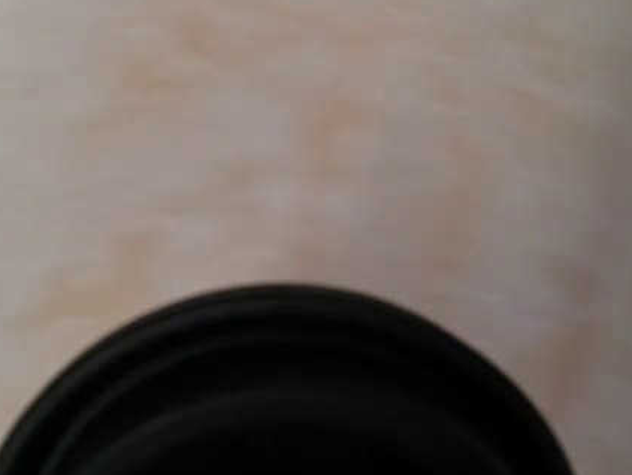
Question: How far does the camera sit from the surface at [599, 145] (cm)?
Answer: I'd say 28.1 cm.

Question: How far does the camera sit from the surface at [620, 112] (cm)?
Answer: I'd say 28.4 cm.

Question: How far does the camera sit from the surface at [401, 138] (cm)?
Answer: I'd say 26.4 cm.

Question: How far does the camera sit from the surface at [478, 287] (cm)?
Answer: I'd say 26.7 cm.

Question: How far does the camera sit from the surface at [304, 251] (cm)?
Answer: I'd say 25.4 cm.

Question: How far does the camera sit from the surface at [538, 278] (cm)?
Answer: I'd say 27.3 cm.

